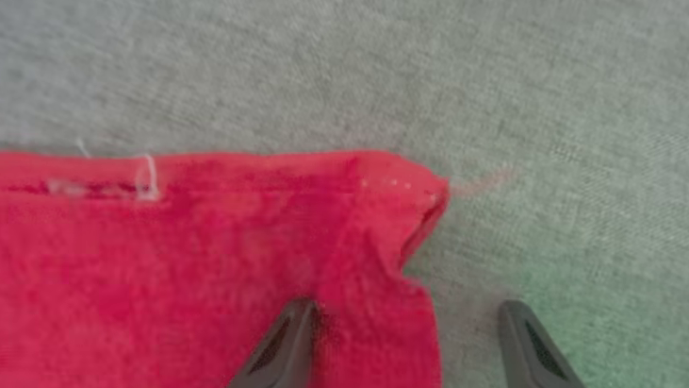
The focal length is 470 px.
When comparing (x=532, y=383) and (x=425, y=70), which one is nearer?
(x=532, y=383)

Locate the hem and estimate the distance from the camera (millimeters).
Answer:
(221, 166), 114 millimeters

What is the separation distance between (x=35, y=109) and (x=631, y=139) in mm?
159

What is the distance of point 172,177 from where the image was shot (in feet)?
0.37

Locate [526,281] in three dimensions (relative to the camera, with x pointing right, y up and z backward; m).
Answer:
(0.047, -0.022, -0.116)

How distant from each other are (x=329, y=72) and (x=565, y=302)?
87 mm

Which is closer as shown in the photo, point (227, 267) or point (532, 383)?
point (532, 383)

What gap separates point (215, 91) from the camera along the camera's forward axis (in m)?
0.13

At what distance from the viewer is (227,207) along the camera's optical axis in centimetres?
11.7

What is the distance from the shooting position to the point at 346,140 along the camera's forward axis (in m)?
0.13

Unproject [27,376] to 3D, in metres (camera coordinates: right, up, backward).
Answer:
(-0.072, -0.042, -0.109)

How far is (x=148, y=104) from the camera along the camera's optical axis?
13.3 cm

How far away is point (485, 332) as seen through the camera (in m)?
0.11

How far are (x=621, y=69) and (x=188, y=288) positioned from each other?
128 millimetres

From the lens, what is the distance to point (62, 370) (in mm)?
110

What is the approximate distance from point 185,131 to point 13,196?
4.2 centimetres

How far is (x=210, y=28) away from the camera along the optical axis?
13.7cm

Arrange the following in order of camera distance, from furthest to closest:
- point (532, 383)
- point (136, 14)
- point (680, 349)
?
point (136, 14) > point (680, 349) > point (532, 383)
